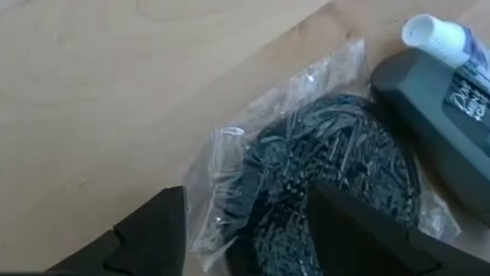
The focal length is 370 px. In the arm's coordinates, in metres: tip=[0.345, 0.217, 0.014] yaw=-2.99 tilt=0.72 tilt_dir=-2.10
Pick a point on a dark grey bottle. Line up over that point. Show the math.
Dark grey bottle: at (467, 139)
Going straight down, the gripper lands at: (223, 194)
Error right in the picture ~ 0.094 m
Error up in the picture ~ 0.021 m
Picture right, in the arm's axes = (cos(yaw), sin(yaw)) = (cos(-2.99), sin(-2.99)) = (-0.989, -0.151)
Picture up, in the arm's axes = (-sin(yaw), cos(yaw)) = (0.151, -0.989)
Move = error right * picture right + error up * picture up = 0.094 * (-0.989, -0.151) + 0.021 * (0.151, -0.989) = (-0.090, -0.035) m
Goal = tip + move = (0.345, 0.217) + (-0.090, -0.035) = (0.255, 0.182) m
Distance to move = sqrt((-0.090)**2 + (-0.035)**2) = 0.097 m
Lined up already (within 0.02 m)? 0.097 >= 0.02, so no
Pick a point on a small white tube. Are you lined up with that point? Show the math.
Small white tube: at (444, 38)
Going straight down, the gripper lands at: (223, 194)
Error right in the picture ~ 0.098 m
Error up in the picture ~ 0.065 m
Picture right, in the arm's axes = (cos(yaw), sin(yaw)) = (cos(-2.99), sin(-2.99)) = (-0.989, -0.151)
Picture up, in the arm's axes = (-sin(yaw), cos(yaw)) = (0.151, -0.989)
Move = error right * picture right + error up * picture up = 0.098 * (-0.989, -0.151) + 0.065 * (0.151, -0.989) = (-0.087, -0.079) m
Goal = tip + move = (0.345, 0.217) + (-0.087, -0.079) = (0.258, 0.138) m
Distance to move = sqrt((-0.087)**2 + (-0.079)**2) = 0.118 m
Lined up (within 0.02 m)? 0.118 >= 0.02, so no
